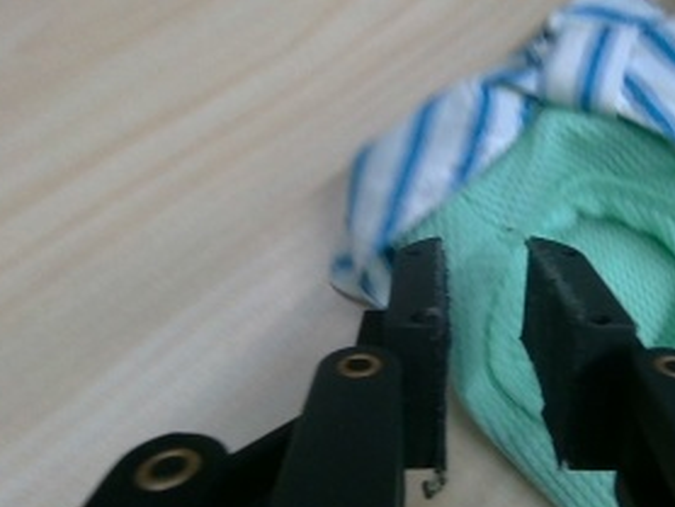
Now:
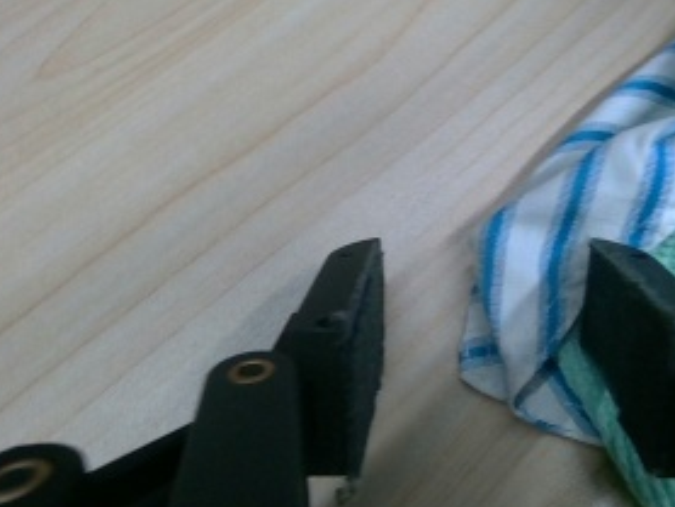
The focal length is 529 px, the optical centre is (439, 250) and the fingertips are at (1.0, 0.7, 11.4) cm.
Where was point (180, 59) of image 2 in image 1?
[136, 44]
